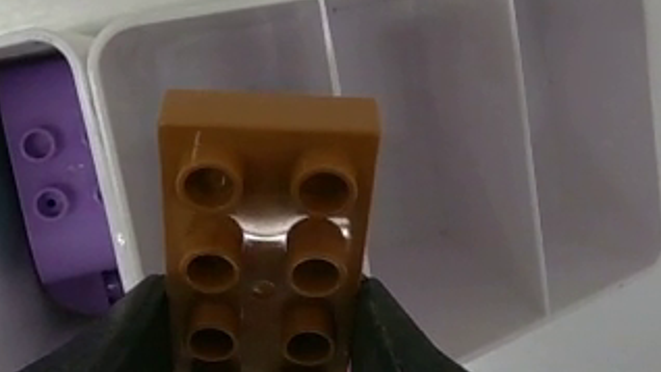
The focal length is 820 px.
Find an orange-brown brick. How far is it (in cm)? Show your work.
Pixel: (267, 171)
Endpoints: (167, 251), (360, 260)
Apparent size = √((360 − 167)² + (260 − 251)²) = 193 px
Real size ≈ 3.1 cm
Depth = focal length × real size / apparent size = 820 × 3.1 / 193 = 13.2 cm
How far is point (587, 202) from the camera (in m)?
0.269
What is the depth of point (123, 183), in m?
0.158
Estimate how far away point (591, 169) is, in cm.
26.6
